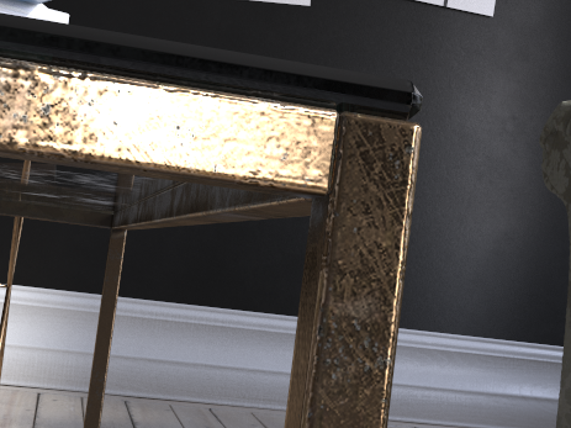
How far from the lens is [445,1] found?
401cm

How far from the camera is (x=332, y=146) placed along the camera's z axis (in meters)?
0.29

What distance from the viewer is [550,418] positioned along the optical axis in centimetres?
403

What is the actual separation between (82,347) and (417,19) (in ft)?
5.50

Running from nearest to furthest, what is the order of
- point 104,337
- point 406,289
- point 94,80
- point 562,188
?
point 94,80
point 104,337
point 562,188
point 406,289

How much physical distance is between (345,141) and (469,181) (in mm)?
3796

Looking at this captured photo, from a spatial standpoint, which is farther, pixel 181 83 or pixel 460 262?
pixel 460 262

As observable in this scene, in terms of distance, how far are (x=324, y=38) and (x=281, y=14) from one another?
0.59 ft

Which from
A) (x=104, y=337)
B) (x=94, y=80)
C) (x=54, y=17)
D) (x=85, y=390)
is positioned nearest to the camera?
(x=94, y=80)

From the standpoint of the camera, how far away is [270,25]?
153 inches

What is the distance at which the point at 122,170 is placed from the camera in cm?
29

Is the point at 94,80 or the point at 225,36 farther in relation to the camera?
the point at 225,36

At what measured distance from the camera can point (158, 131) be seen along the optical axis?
29cm

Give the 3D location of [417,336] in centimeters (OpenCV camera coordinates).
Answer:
(48, 44, 397)

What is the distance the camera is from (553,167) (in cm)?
236

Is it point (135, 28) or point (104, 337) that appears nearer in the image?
point (104, 337)

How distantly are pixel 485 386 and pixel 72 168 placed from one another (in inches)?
137

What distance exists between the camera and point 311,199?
0.32 m

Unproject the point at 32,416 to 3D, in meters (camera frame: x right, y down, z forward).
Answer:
(-0.70, 0.56, 3.10)

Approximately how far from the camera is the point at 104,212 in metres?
1.69

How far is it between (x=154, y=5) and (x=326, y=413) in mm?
3637

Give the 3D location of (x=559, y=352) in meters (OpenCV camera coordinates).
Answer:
(1.02, 0.52, 4.08)

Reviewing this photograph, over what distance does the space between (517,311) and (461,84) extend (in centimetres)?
87
